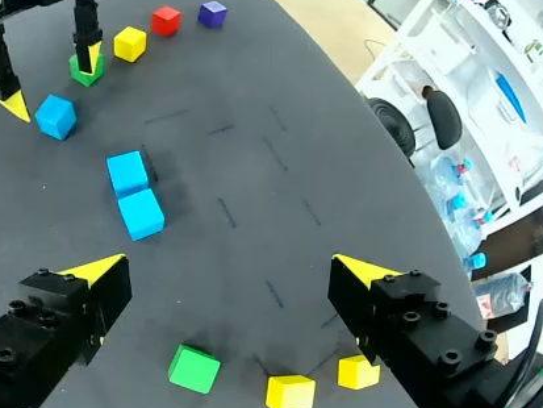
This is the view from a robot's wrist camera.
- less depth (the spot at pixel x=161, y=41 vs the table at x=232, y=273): The table at x=232, y=273
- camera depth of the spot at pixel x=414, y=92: 1245 mm
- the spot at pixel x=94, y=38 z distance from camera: 194 mm
